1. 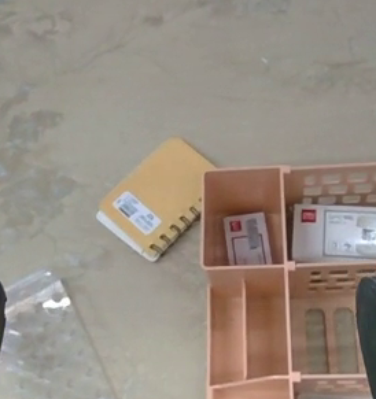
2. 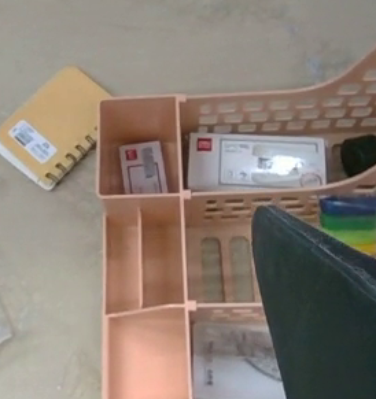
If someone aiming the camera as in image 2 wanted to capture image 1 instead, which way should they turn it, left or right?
left
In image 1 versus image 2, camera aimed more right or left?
left
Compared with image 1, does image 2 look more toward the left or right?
right
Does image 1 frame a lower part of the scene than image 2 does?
no
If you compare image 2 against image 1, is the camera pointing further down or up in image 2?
down
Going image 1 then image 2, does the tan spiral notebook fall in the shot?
no
